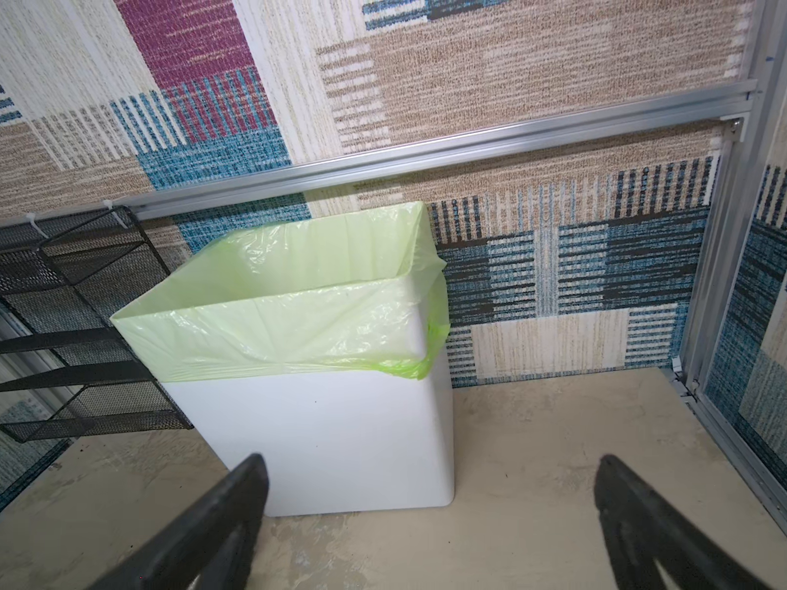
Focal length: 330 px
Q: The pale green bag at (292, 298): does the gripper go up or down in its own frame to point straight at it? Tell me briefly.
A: Move the gripper down.
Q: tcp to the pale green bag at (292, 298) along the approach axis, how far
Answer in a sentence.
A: Along the tool axis, the pale green bag sits beyond the tool tip by 18.3 cm.
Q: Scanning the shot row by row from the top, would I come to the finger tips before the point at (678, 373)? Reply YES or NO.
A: NO.
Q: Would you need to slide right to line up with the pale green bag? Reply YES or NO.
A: NO
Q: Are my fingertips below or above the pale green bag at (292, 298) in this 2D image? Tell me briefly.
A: The fingertips appear below the pale green bag at (292, 298) in the 2D image.
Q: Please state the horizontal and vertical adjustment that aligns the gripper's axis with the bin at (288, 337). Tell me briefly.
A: Go 12.4 cm to the left and 7.8 cm down.
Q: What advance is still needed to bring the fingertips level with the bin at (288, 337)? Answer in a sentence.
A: The bin lies ahead of the gripper tips, along the gripper axis, by 18.5 cm.
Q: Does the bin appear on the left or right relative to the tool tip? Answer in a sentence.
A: From the hand's current position, the bin is to the left.
